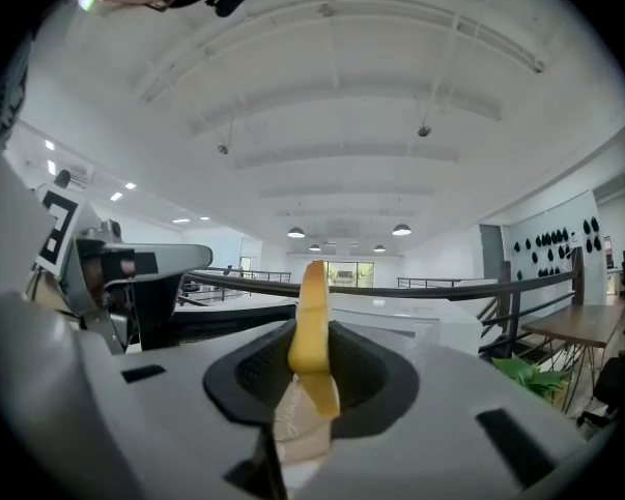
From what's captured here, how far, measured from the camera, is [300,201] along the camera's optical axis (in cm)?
502.7

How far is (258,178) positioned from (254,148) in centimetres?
109.8

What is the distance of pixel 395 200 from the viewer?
4.41 metres

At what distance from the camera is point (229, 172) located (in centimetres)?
369.6

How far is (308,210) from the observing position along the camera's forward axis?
18.519 feet

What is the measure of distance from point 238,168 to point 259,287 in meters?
3.79

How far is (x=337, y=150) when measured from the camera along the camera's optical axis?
3.00 m

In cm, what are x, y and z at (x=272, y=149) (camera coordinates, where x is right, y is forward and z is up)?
(-90.2, 304.5, 223.5)

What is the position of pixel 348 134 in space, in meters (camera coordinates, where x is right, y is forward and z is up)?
(0.704, 2.546, 2.238)

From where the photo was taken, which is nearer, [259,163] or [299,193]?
[259,163]

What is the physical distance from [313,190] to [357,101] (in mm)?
2761

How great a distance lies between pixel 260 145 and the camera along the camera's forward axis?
2904mm

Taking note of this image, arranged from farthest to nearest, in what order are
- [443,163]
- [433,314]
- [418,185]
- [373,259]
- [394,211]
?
[373,259], [394,211], [418,185], [443,163], [433,314]

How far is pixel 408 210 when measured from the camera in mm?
4881

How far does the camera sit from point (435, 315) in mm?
267

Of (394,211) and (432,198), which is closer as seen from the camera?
(432,198)

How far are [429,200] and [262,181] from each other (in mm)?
5159

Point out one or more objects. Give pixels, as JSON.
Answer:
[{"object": "food", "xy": [312, 317]}]
